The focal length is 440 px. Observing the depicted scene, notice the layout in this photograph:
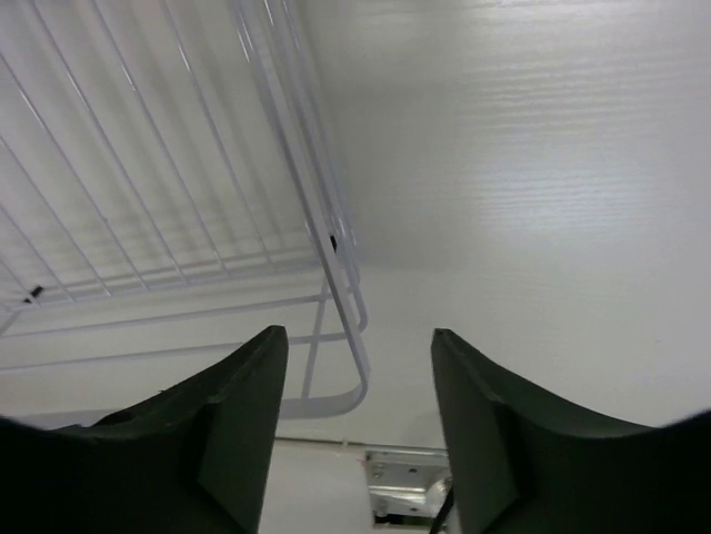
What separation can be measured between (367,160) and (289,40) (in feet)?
0.225

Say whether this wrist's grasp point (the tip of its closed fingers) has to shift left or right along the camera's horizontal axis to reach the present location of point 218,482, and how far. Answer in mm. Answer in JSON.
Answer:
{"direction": "left", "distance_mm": 25}

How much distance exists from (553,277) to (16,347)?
423 mm

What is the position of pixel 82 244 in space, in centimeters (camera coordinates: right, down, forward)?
(-19.0, -1.9, 29.3)

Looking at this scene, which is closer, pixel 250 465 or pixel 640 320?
pixel 250 465

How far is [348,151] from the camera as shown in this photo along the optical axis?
0.233 metres

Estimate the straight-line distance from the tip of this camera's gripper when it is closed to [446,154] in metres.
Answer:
0.122

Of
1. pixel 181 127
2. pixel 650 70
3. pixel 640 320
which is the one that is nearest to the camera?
pixel 650 70

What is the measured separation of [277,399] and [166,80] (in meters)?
0.181

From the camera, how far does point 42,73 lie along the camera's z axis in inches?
9.11

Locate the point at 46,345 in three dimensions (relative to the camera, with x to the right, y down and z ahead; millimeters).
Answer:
(-262, 60, 357)

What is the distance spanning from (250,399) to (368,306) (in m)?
0.188

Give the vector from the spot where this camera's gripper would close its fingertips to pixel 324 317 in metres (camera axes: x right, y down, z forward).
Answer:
(-0.024, 0.009, 0.150)

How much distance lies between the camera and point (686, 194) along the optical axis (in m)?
0.220

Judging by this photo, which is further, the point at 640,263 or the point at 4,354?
the point at 4,354

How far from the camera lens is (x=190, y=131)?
0.238 meters

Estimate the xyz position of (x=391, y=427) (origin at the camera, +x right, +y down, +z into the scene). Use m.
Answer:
(0.023, 0.127, 0.357)

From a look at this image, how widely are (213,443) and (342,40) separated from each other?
0.188 metres

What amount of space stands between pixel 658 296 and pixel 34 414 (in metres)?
0.531

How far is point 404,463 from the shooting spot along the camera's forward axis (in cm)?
37.0

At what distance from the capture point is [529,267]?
0.257 m

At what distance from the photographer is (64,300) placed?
319 mm

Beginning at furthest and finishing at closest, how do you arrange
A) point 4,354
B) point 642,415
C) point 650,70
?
point 4,354 > point 642,415 > point 650,70

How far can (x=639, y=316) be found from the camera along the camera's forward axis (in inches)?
10.40

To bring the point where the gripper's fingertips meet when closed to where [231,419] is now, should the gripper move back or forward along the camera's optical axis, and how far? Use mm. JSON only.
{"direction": "back", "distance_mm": 60}

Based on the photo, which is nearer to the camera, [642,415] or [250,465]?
[250,465]

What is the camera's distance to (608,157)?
0.216m
